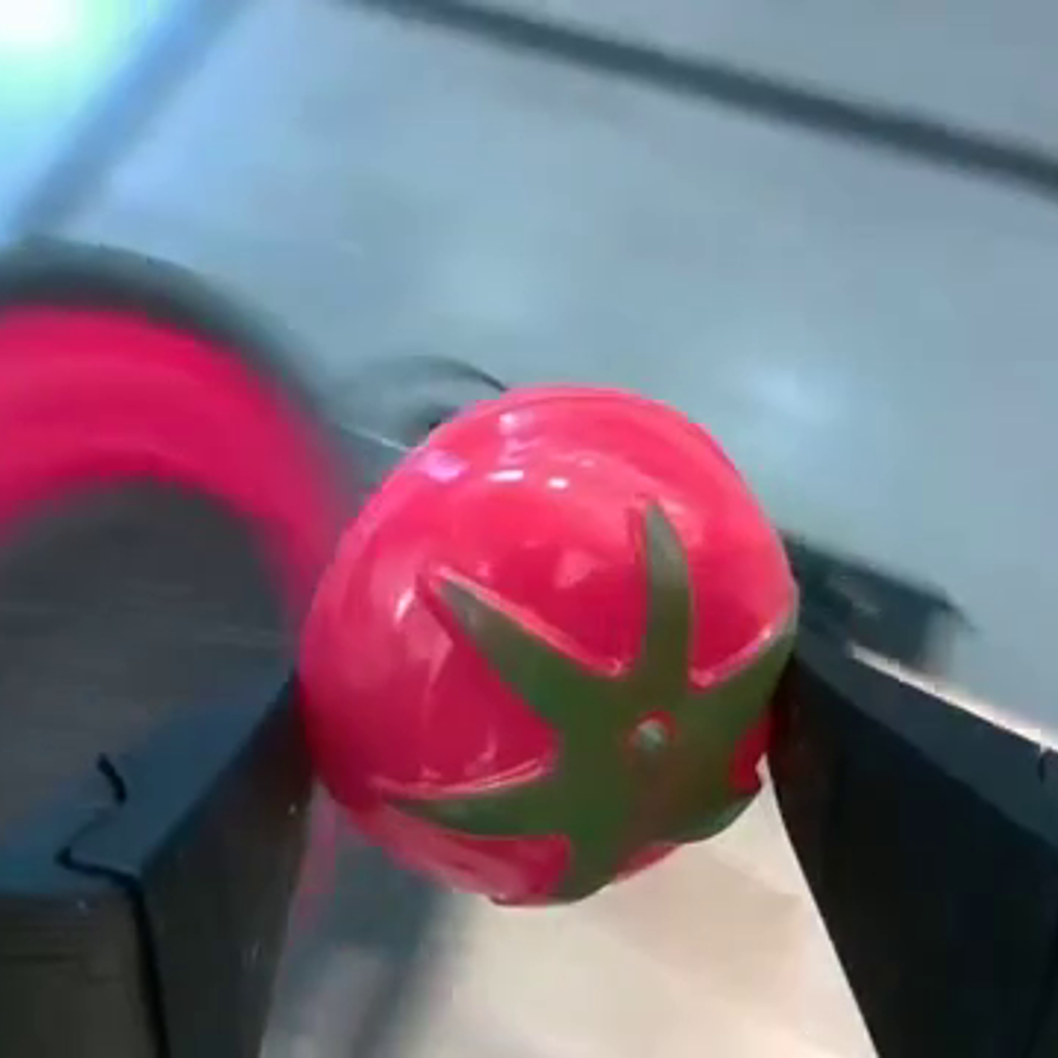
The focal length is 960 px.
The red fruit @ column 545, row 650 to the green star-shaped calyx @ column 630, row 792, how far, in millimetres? 17 millimeters
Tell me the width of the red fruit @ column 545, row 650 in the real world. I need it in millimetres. 45 millimeters
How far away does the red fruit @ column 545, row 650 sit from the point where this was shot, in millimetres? 85 millimeters
